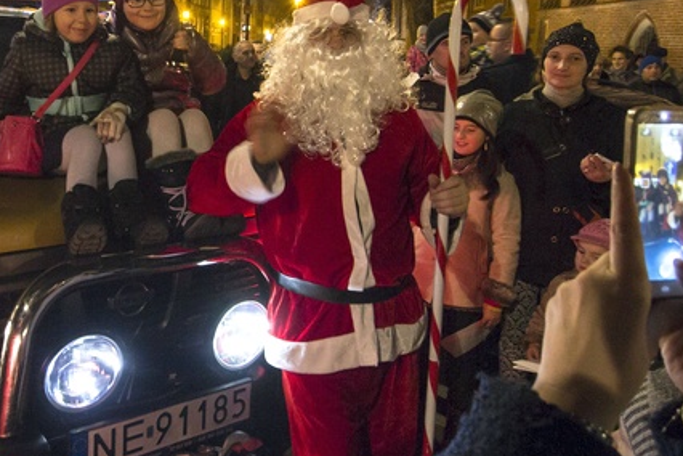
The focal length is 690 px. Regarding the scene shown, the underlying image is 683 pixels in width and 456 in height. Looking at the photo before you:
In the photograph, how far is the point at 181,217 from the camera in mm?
2653

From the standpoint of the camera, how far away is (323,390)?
2.33 m

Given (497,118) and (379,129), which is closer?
(379,129)

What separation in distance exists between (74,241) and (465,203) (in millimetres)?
1291

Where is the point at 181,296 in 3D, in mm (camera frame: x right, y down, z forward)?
(-592, 249, 2529)

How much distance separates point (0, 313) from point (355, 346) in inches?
45.1

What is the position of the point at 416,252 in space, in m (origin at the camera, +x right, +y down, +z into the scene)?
(0.28, 0.09, 2.97)

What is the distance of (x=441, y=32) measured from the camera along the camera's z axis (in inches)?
196

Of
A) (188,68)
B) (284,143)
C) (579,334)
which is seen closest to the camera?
(579,334)

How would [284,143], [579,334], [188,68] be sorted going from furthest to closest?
[188,68]
[284,143]
[579,334]

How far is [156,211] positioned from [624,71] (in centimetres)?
1083

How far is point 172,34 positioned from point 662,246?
8.47ft

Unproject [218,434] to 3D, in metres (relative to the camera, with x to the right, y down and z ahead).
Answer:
(-0.45, 0.73, 2.56)

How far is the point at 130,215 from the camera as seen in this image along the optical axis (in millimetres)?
2473

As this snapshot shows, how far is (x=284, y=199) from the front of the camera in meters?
2.36

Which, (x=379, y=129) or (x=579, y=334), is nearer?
(x=579, y=334)

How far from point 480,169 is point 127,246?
1.57m

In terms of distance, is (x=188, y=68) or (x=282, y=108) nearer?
(x=282, y=108)

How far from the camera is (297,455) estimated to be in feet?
7.92

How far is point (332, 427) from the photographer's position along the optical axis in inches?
92.8

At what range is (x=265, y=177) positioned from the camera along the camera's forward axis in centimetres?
222

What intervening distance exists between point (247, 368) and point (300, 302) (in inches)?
19.1

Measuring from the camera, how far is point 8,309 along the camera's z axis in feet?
7.04
